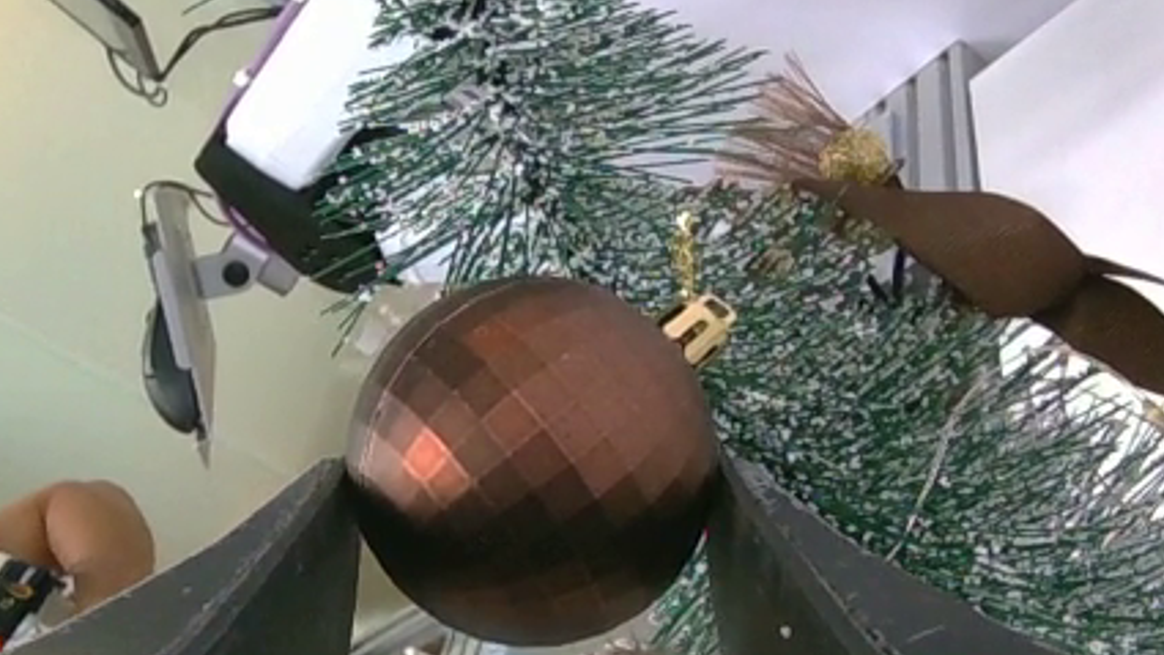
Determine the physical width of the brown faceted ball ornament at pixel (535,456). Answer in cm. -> 4.7
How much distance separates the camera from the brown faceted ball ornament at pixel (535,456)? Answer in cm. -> 12.7
